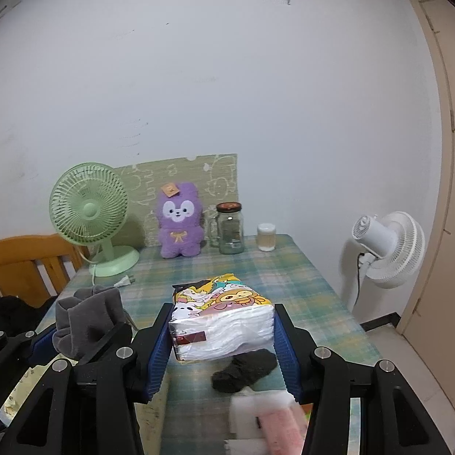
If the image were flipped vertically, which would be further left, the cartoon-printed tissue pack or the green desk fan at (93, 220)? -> the green desk fan
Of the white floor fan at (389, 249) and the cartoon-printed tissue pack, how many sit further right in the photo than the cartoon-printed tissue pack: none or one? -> one
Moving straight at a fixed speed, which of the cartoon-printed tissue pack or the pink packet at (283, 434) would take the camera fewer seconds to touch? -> the cartoon-printed tissue pack
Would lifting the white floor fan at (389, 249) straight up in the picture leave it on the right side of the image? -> yes
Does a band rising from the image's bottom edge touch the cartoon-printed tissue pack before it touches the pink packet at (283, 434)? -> no
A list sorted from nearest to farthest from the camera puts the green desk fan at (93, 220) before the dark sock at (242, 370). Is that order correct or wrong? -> wrong
